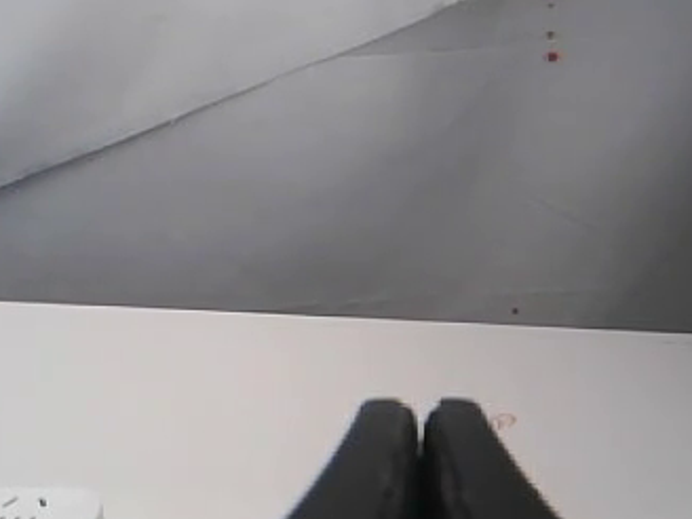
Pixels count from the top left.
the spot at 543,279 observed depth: 75 centimetres
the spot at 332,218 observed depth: 74 centimetres
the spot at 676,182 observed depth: 71 centimetres
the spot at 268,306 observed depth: 77 centimetres
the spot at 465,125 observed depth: 71 centimetres
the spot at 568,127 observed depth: 70 centimetres
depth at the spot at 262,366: 62 centimetres
